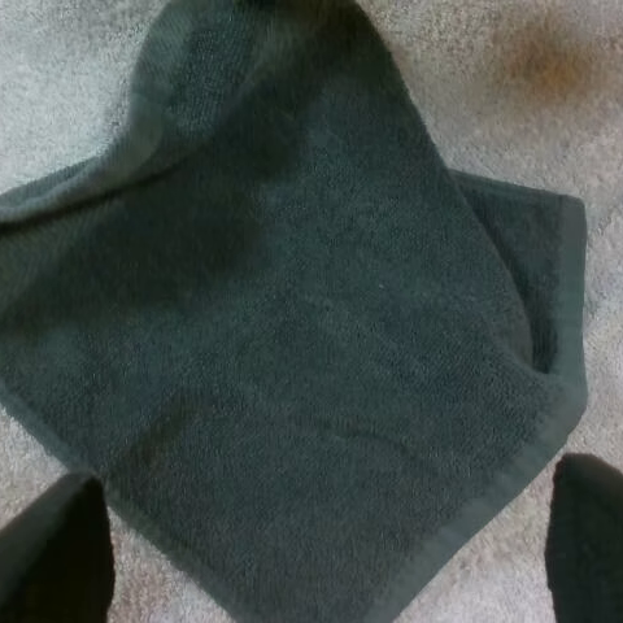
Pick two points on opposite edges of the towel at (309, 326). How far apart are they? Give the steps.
Physical size ≈ 23.7 cm
Opposite edges: (108, 149), (508, 500)
Apparent size = √((508 − 108)² + (500 − 149)²) = 532 px
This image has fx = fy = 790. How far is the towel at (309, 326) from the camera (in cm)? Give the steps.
Distance from the camera = focal length × physical size ÷ apparent size = 790 × 23.7 ÷ 532 = 35.2 cm
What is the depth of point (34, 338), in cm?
33.7
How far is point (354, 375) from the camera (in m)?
0.349
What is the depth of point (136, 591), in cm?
32.0
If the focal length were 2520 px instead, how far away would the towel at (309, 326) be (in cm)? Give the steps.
Distance from the camera = focal length × physical size ÷ apparent size = 2520 × 23.7 ÷ 532 = 112.3 cm
